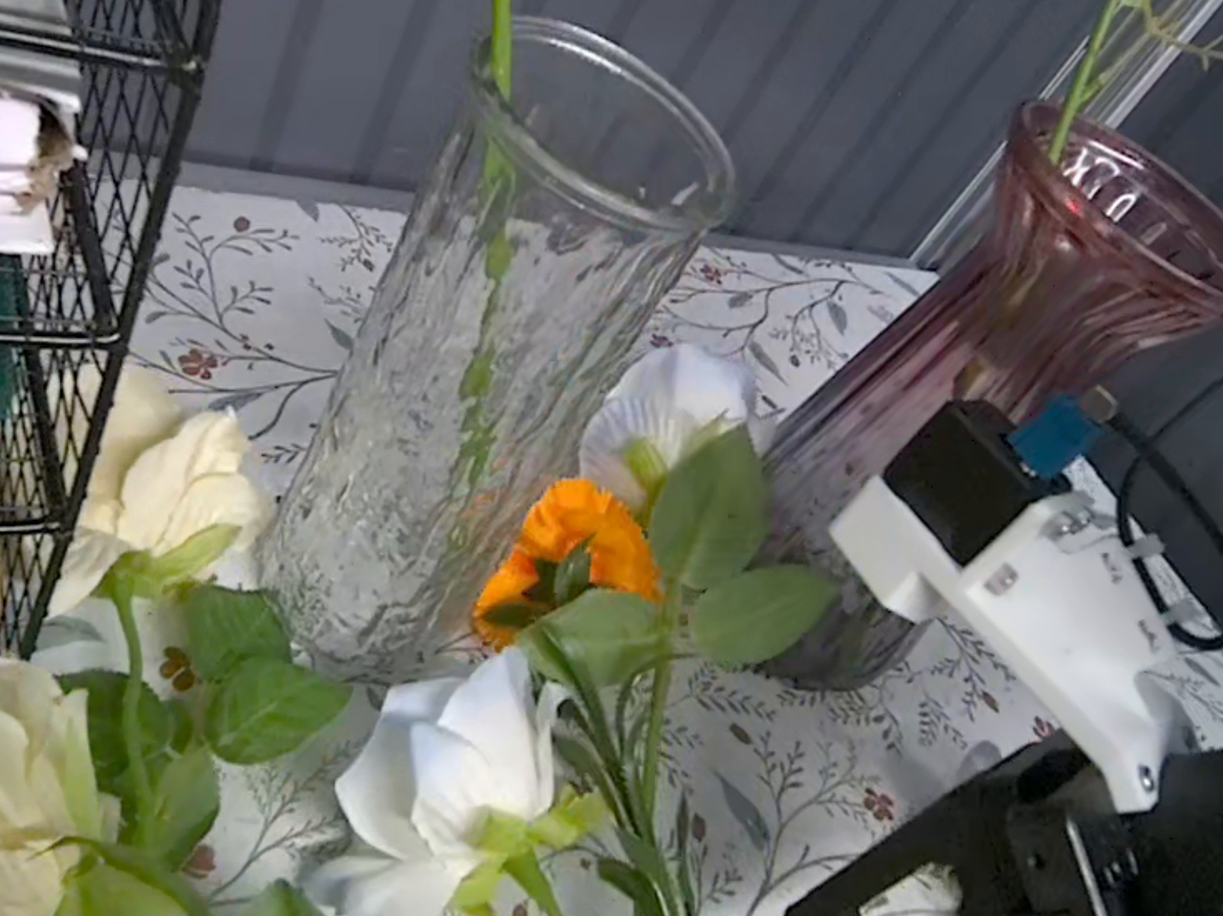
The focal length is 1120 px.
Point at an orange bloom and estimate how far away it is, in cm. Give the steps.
Pixel: (575, 518)
Endpoints: (493, 576), (641, 530)
Size in pixels = √((641 - 493)² + (576 - 530)²) = 155 px
True size ≈ 5.4 cm
Distance = focal length · true size / size in pixels = 1120 · 5.4 / 155 = 39.0 cm
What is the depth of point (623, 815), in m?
0.348
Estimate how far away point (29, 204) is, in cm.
23.2
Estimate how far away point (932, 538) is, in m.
0.269
